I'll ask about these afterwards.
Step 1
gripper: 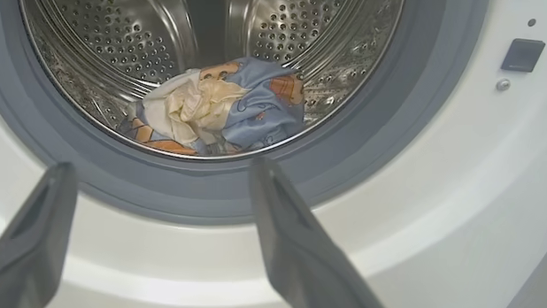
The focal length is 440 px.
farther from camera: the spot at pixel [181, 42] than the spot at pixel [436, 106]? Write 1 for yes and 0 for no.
1
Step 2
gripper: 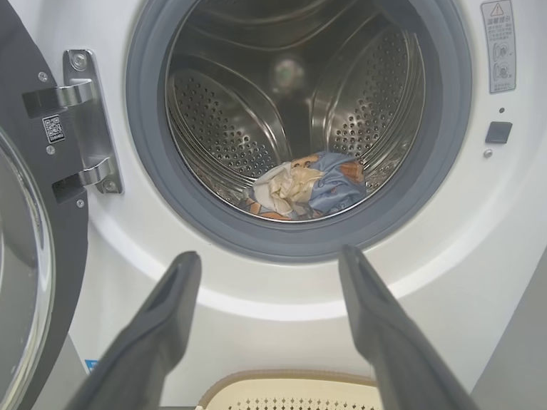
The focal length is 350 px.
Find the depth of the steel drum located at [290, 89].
24.1 inches
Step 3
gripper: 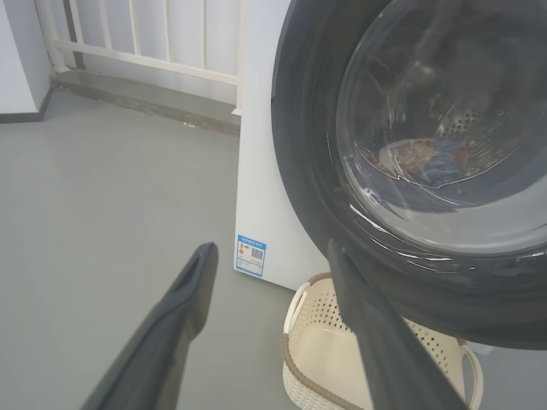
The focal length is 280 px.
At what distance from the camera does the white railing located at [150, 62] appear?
47.1 inches
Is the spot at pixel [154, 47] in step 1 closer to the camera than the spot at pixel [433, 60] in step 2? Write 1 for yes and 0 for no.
0
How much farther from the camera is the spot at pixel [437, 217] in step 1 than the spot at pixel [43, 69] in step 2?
4.7 inches
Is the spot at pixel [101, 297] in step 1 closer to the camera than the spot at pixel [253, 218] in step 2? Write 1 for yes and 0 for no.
1
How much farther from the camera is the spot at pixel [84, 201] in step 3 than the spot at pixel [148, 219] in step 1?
18.3 inches
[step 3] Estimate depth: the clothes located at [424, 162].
18.9 inches
